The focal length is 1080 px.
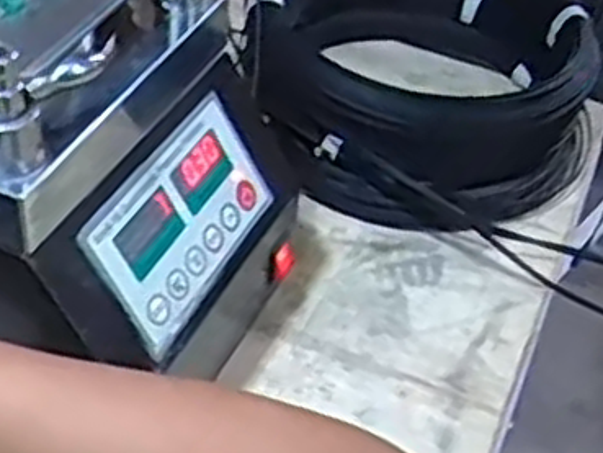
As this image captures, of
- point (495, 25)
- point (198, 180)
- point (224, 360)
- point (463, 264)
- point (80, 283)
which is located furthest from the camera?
point (495, 25)

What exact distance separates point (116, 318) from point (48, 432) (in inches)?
9.60

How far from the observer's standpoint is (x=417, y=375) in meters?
0.78

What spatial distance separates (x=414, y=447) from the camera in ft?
2.41

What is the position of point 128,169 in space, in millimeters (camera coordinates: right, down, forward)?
(-100, -33, 620)

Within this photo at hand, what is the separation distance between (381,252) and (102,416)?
519 mm

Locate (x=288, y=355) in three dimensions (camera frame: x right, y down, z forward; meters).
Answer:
(-0.009, 0.092, 0.773)

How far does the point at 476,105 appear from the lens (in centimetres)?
83.7

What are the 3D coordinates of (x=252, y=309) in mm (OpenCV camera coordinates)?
(-36, 61, 799)

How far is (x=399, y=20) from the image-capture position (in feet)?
3.46

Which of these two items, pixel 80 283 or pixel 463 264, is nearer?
pixel 80 283

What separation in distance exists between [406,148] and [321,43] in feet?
0.93

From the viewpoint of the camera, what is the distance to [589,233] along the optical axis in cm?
215.2

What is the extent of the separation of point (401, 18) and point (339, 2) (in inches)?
2.52

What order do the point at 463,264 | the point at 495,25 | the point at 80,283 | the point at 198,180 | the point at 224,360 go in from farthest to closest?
the point at 495,25 > the point at 463,264 > the point at 224,360 > the point at 198,180 > the point at 80,283

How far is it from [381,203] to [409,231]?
0.03 metres

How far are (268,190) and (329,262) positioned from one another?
0.488 feet

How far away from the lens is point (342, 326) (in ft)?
2.63

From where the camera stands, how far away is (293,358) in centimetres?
77.2

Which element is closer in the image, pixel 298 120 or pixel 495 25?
pixel 298 120

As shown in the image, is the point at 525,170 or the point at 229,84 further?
the point at 525,170

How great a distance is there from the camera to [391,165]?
845 mm

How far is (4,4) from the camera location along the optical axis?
576mm
